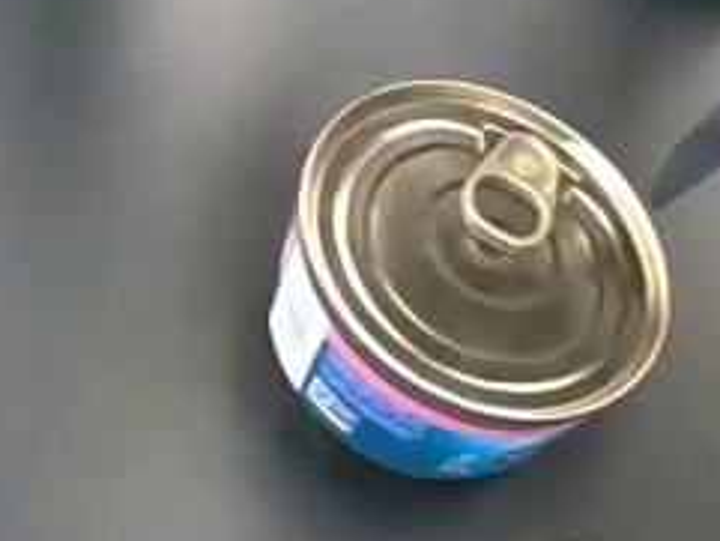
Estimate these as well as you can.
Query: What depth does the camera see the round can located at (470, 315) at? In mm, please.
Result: Approx. 196 mm
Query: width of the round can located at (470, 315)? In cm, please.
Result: Approx. 8.2 cm
